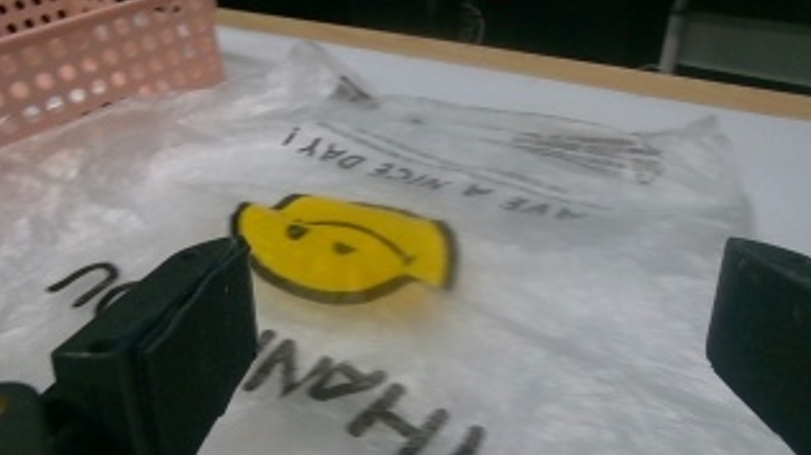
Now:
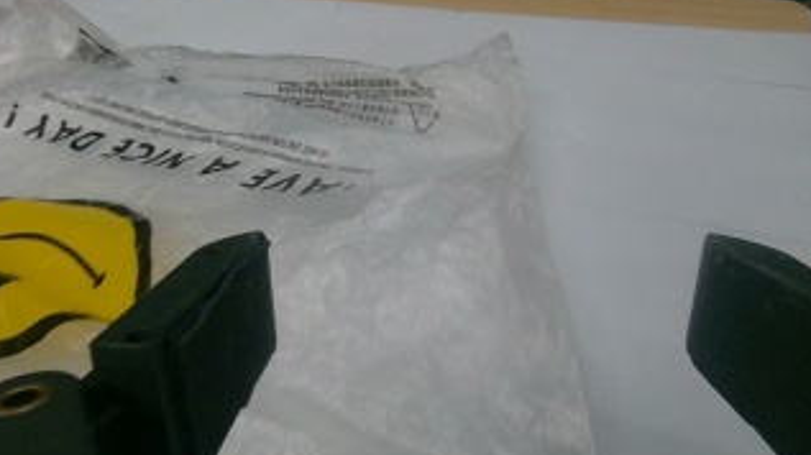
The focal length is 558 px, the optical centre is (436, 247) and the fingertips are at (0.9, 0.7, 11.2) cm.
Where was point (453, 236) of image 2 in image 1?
[682, 263]
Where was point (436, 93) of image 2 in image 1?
[663, 154]
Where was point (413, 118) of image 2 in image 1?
[635, 173]
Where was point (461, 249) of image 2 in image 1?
[690, 273]
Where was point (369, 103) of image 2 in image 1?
[598, 157]
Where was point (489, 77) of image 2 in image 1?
[705, 148]
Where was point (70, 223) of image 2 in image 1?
[374, 217]
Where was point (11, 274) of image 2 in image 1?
[352, 246]
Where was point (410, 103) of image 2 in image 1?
[639, 160]
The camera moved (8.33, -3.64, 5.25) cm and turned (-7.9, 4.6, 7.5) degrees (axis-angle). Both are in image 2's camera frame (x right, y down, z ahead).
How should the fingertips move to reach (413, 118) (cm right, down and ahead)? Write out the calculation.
Match in image 1: (635, 173)
Lens distortion: small
Corrected for the turn = (635, 173) rotated by (7.9, -4.6, -7.5) degrees = (575, 73)
Disparity in x = 575 - 413 = 162 px
Pixels from centre = 575 - 436 = 139 px
Depth = (focal length * move right - pixels from centre * move ahead) / disparity = (558 * 8.33 - 139 * 5.25) / 162 = (4648.14 - 729.75) / 162 = 3918.39 / 162 = 24.2 cm
Right of the camera = (x - centre x) * depth / focal length = (413 - 436) * 24.2 / 558 = -1.0 cm
Down from the camera = (y - centre y) * depth / focal length = (118 - 247) * 24.2 / 558 = -5.6 cm
Offset = (right, down, depth) - fingertips = (-1.0, -5.6, 24.2) - (0.9, 0.7, 11.2) = (-1.9, -6.3, 13.0) cm
Between the fingers? no
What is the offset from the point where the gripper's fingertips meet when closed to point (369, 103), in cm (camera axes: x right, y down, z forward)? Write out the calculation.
Match in image 1: (598, 157)
Lens distortion: small
Corrected for the turn = (598, 157) rotated by (7.9, -4.6, -7.5) degrees = (537, 60)
Disparity in x = 537 - 369 = 168 px
Pixels from centre = 537 - 436 = 101 px
Depth = (focal length * move right - pixels from centre * move ahead) / disparity = (558 * 8.33 - 101 * 5.25) / 168 = (4648.14 - 530.25) / 168 = 4117.89 / 168 = 24.5 cm
Right of the camera = (x - centre x) * depth / focal length = (369 - 436) * 24.5 / 558 = -2.9 cm
Down from the camera = (y - centre y) * depth / focal length = (103 - 247) * 24.5 / 558 = -6.3 cm
Offset = (right, down, depth) - fingertips = (-2.9, -6.3, 24.5) - (0.9, 0.7, 11.2) = (-3.8, -7.0, 13.3) cm
Between the fingers? no
